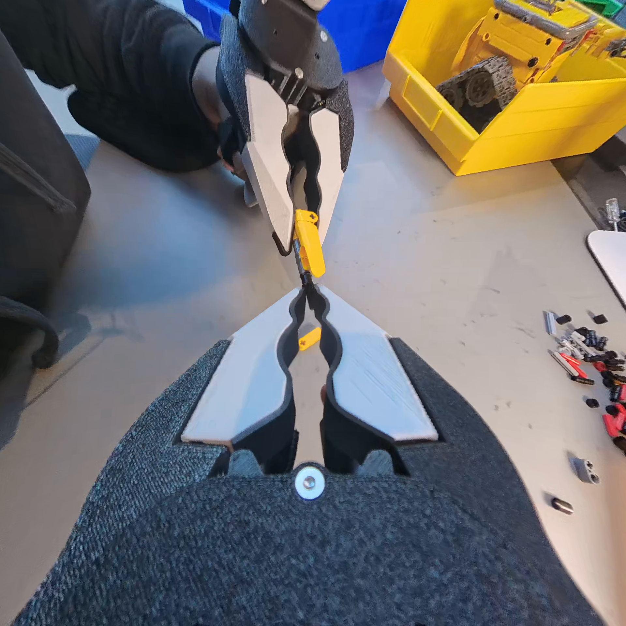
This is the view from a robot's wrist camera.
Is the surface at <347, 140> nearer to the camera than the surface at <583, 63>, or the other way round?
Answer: surface at <347, 140>
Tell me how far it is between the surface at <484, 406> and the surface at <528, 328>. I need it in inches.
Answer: 3.8
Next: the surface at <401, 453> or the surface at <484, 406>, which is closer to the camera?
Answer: surface at <401, 453>
